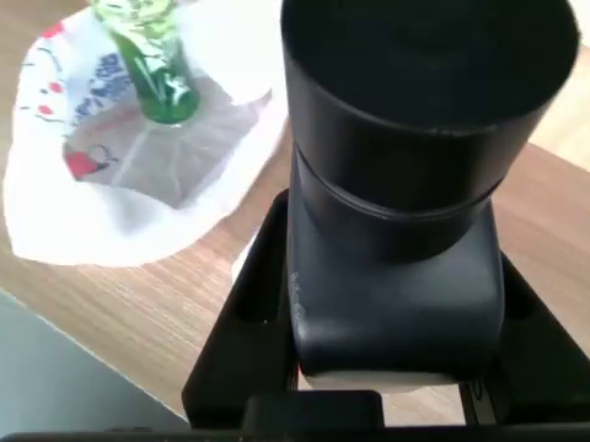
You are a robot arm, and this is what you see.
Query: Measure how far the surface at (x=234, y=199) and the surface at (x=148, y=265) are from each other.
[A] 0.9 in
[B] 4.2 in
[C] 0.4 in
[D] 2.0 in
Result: B
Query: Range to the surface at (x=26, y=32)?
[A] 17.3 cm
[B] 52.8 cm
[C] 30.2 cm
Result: B
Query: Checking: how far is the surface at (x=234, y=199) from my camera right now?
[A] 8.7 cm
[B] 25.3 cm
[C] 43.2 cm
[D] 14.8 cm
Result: C
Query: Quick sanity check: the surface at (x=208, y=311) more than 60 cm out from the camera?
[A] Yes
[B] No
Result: B
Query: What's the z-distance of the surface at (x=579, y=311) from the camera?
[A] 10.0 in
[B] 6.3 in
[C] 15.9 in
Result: C
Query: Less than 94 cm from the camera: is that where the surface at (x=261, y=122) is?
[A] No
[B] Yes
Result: B
